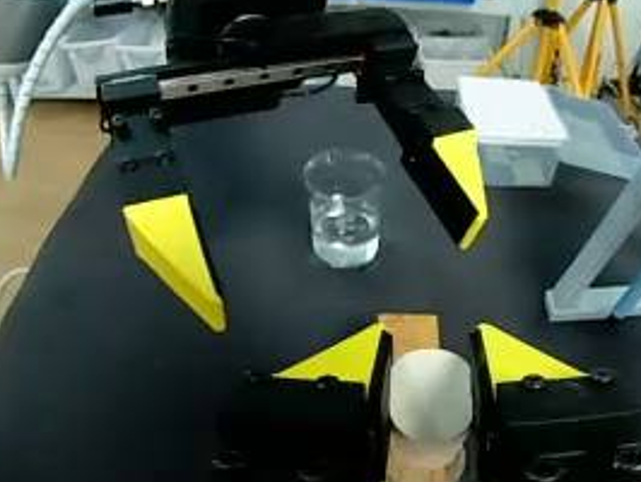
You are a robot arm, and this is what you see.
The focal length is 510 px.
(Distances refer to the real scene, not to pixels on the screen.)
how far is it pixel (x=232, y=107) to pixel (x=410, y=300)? 10.2 inches
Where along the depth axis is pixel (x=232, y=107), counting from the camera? 8.2 inches
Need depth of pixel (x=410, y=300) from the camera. 16.4 inches
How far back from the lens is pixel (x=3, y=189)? 69.2 inches
